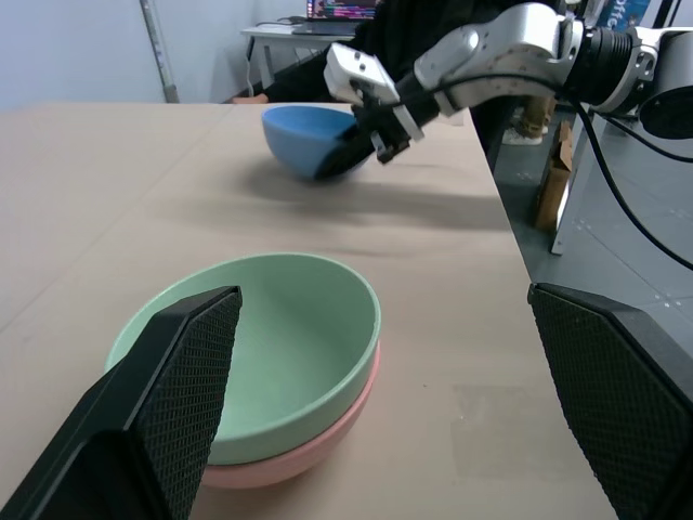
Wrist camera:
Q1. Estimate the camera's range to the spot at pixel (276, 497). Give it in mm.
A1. Around 207 millimetres

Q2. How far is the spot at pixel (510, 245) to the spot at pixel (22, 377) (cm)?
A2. Around 38.7 centimetres

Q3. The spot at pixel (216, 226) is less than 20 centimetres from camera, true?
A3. No

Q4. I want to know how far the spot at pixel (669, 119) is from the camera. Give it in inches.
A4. Around 13.8 inches

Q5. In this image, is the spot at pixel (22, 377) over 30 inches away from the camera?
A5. No

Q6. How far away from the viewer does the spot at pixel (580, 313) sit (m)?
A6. Around 0.080 metres

